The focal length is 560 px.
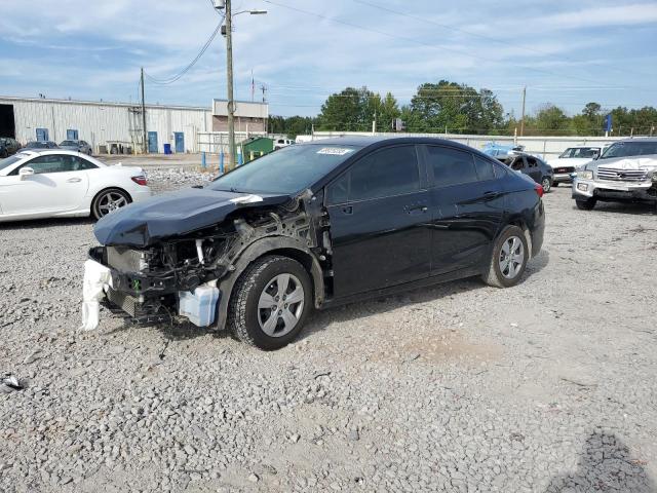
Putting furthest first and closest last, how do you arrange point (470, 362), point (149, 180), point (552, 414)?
point (149, 180), point (470, 362), point (552, 414)

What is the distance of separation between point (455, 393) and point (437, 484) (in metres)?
1.03

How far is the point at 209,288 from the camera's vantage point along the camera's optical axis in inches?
158

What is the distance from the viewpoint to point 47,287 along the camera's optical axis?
5926mm

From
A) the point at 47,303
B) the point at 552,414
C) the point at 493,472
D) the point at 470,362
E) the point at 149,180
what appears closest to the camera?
the point at 493,472

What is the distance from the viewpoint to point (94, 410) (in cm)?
343

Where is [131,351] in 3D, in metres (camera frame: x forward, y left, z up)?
(4.32, 1.53, -0.82)

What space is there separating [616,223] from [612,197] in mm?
1564

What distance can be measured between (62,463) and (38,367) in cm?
137

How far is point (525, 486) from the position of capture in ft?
9.21

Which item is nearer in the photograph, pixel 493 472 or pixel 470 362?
pixel 493 472

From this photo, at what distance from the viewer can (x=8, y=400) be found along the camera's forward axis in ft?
11.6

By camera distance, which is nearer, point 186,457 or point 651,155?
point 186,457

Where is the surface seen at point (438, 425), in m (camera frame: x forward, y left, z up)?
(3.37, -0.67, -1.09)

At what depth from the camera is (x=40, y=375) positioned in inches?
153

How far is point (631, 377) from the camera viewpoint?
4082 millimetres

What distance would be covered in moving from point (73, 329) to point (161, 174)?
1845 cm

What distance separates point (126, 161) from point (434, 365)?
40.6 metres

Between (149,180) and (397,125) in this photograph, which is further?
(397,125)

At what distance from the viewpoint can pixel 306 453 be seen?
3061mm

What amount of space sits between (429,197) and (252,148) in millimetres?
23516

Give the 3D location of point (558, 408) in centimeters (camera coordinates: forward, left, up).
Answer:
(360, -149, -105)

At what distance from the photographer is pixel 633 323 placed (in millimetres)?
5266
